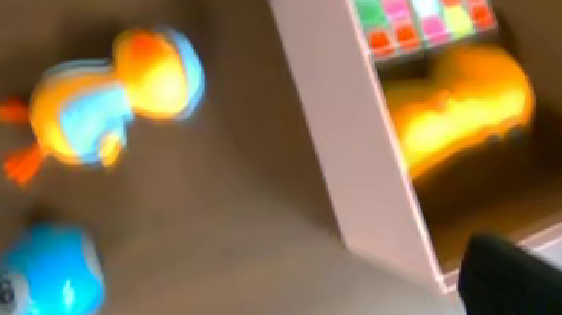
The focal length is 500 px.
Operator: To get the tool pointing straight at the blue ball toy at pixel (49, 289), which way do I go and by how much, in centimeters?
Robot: Left: 9.0 centimeters, down: 13.1 centimeters
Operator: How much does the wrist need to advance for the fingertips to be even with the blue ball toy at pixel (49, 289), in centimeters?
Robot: About 10.8 centimeters
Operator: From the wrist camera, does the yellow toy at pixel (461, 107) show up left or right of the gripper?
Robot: Right
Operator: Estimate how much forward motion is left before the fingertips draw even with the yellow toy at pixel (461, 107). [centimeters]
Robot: About 19.7 centimeters
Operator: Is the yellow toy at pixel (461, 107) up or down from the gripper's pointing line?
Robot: Down
